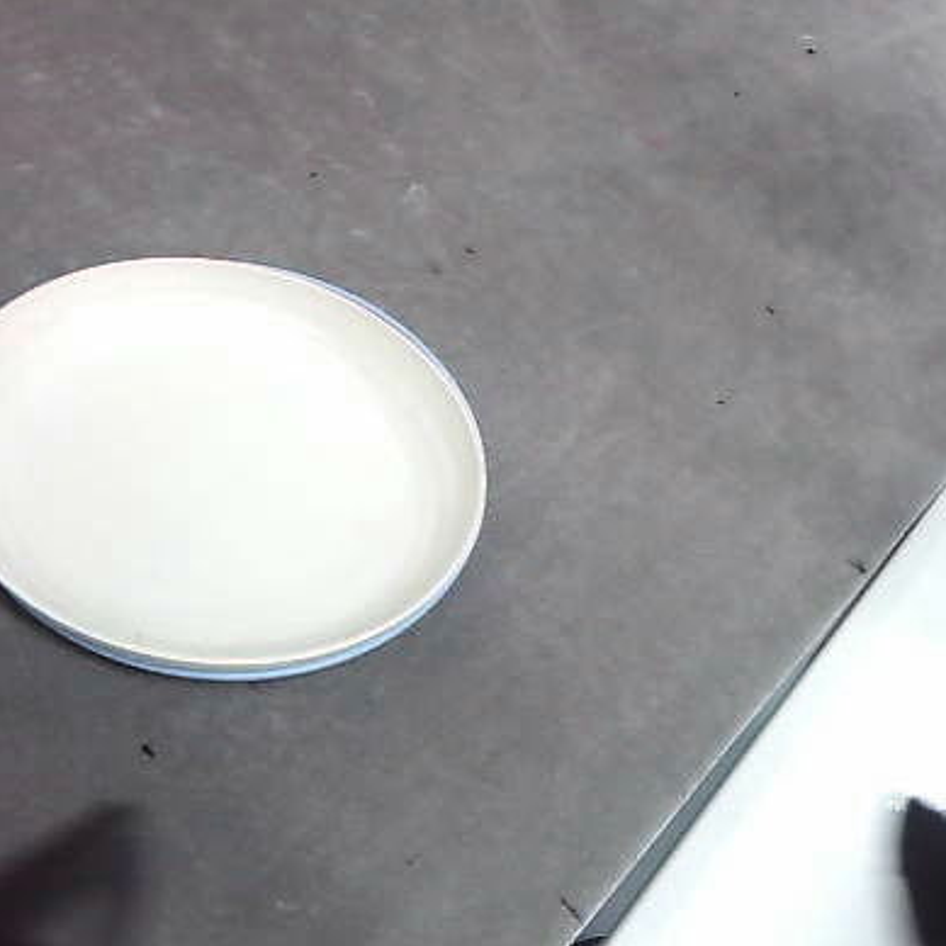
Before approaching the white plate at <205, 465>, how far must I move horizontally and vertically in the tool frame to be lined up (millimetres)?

128 mm to the left, 50 mm down

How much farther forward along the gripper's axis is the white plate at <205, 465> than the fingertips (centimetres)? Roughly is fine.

about 33 cm

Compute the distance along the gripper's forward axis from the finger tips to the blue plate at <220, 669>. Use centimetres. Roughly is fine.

about 25 cm

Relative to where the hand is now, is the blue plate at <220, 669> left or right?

left

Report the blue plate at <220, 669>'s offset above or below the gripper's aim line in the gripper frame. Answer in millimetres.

105 mm down

